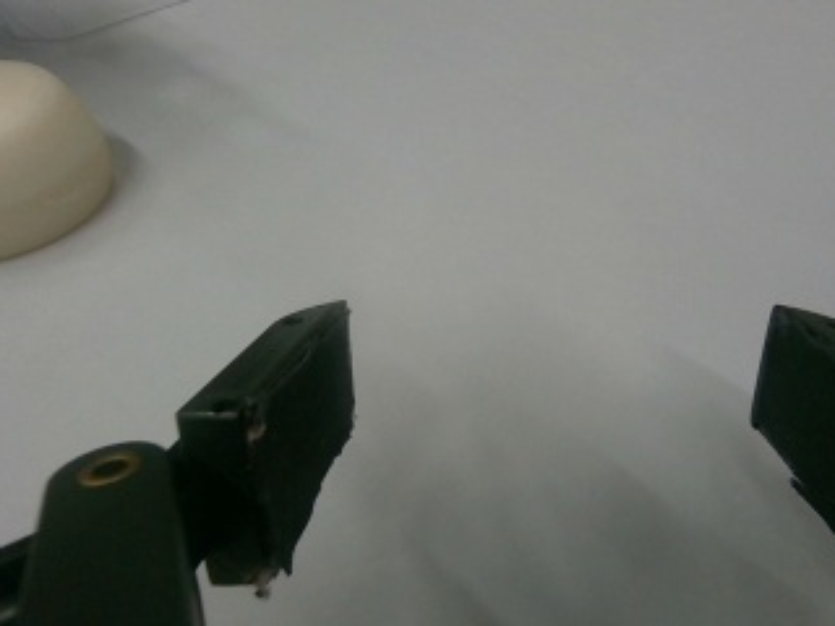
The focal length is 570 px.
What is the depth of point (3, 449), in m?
0.14
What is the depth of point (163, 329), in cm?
16.4
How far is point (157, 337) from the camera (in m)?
0.16
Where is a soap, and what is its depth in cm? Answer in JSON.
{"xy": [11, 157], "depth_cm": 16.1}
